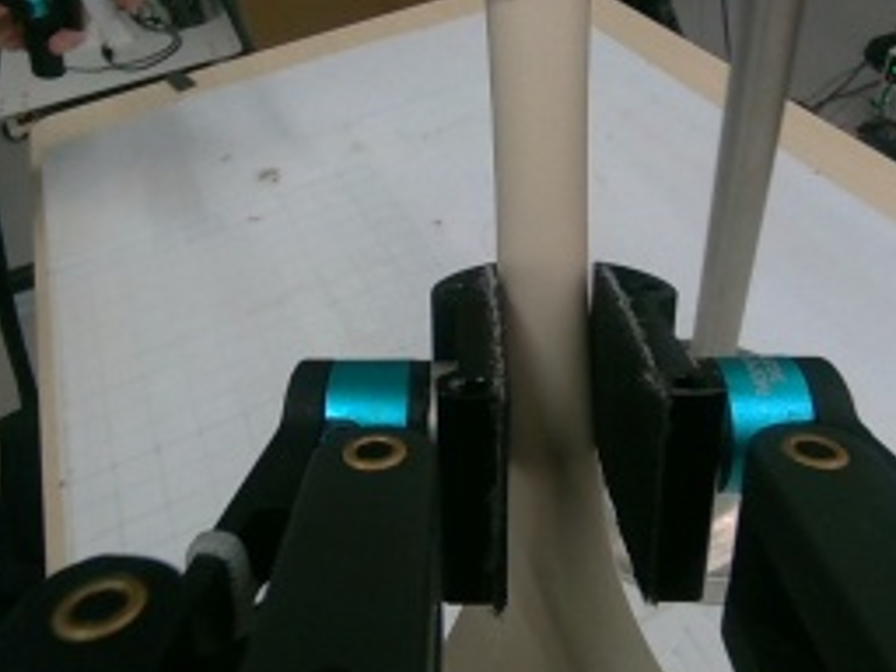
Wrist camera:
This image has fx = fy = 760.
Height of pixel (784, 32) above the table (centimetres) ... 20.8
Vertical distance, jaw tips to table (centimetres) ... 22.6
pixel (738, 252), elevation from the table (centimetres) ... 12.8
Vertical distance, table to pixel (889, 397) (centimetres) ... 0.0
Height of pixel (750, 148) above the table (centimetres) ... 17.2
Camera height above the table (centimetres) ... 30.9
